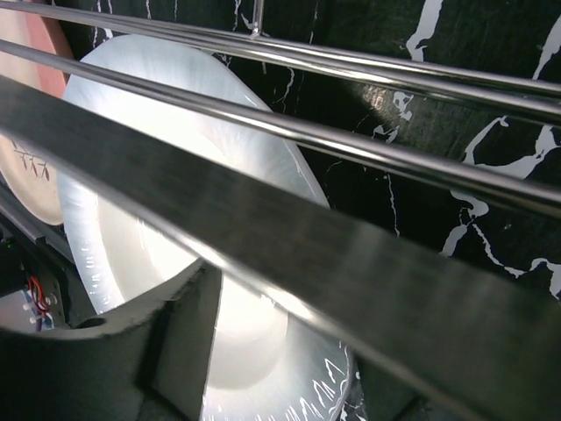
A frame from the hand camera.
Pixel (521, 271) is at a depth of 11.3 cm.
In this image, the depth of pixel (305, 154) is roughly 15.0 cm.
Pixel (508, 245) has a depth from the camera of 11.3 cm.
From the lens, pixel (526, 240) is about 11.0 cm away.
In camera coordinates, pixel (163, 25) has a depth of 17.7 cm.
